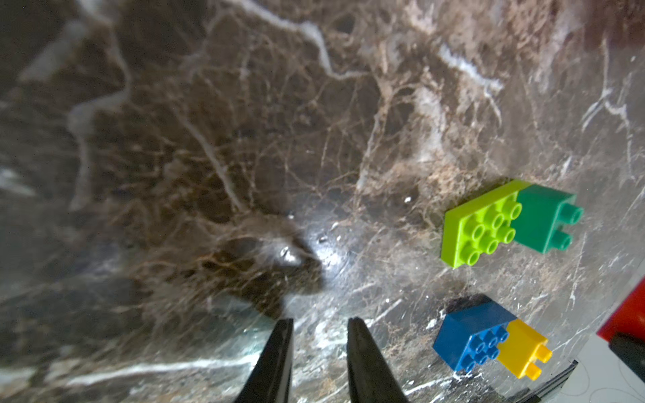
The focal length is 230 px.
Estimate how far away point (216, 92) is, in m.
0.063
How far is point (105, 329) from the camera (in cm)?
7.2
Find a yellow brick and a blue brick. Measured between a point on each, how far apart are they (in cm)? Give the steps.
Yellow brick: pixel (525, 349), depth ≈ 16.3 cm
Blue brick: pixel (471, 334), depth ≈ 15.2 cm
Difference across the image ≈ 4.9 cm
Depth difference = 16.3 - 15.2 = 1.1 cm
Distance = sqrt(difference across the image^2 + depth difference^2) = sqrt(4.9^2 + 1.1^2) = 5.0 cm
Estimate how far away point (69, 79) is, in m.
0.051
